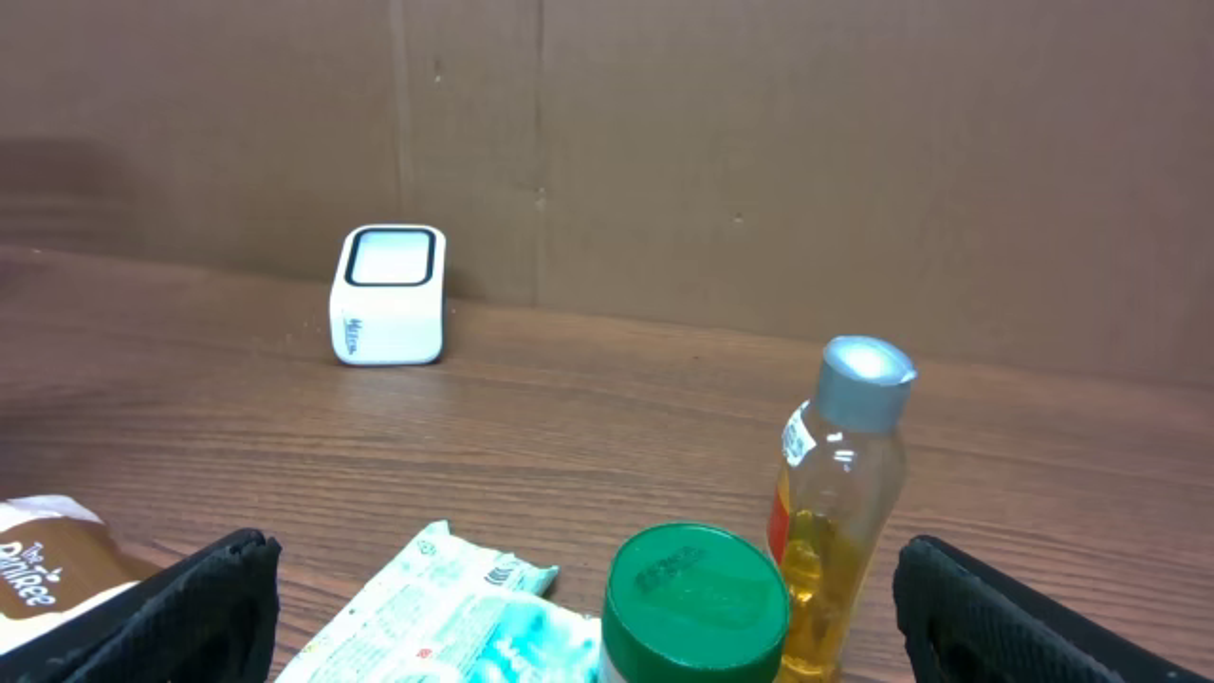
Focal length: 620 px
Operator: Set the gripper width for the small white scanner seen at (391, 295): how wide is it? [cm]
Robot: I'd put it at 9.1 cm.
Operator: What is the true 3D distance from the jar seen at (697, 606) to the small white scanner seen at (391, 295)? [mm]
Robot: The distance is about 381 mm.
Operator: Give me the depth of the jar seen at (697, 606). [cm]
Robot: Approximately 20.7 cm.
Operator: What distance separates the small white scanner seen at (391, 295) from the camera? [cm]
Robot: I'd estimate 50.3 cm.
